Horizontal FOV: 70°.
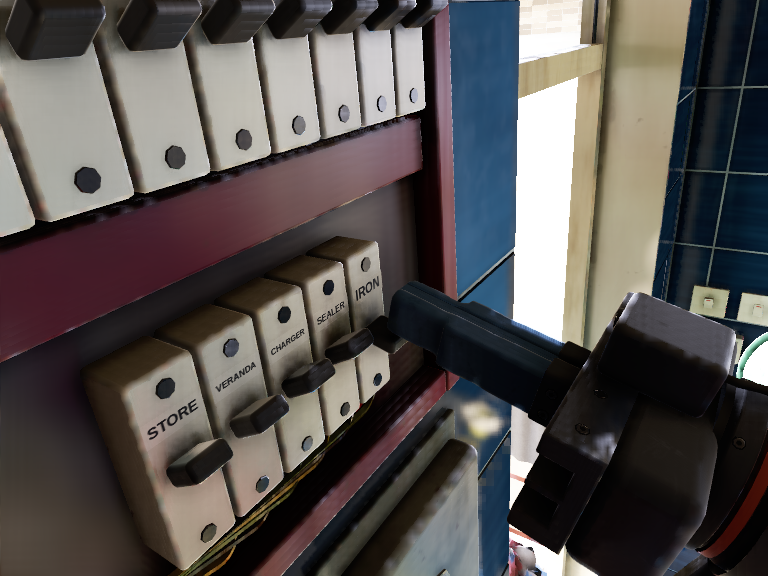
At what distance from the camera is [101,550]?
192 mm

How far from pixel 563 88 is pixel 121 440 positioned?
29.300 ft

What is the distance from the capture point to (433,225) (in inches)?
12.77

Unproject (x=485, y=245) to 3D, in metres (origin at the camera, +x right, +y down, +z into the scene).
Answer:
(0.080, -0.033, 0.433)

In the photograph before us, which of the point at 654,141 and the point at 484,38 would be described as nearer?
the point at 484,38

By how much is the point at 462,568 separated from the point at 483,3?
412 mm

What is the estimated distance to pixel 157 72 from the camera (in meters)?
0.153

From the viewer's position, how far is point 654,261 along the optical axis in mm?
1289

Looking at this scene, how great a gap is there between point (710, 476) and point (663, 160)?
1.196m

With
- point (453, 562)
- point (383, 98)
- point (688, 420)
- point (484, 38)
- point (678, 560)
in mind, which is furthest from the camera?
point (678, 560)

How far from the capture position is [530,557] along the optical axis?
2.168m

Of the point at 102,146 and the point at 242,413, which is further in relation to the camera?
the point at 242,413

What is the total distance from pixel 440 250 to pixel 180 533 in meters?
0.204

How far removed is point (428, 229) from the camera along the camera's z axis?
327 millimetres

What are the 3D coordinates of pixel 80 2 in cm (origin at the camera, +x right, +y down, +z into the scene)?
(-6.5, -6.1, 11.8)

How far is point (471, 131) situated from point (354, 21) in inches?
7.52

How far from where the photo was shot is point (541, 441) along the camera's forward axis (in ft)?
0.559

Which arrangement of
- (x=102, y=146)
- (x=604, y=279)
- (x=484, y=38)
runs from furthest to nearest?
(x=604, y=279), (x=484, y=38), (x=102, y=146)

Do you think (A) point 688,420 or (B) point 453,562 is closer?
(A) point 688,420

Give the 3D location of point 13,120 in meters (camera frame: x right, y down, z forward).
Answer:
(-0.085, -0.038, 0.126)

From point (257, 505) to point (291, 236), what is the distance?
4.69 inches

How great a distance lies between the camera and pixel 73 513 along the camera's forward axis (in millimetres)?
181

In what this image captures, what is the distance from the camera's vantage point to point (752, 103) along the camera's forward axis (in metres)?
1.288
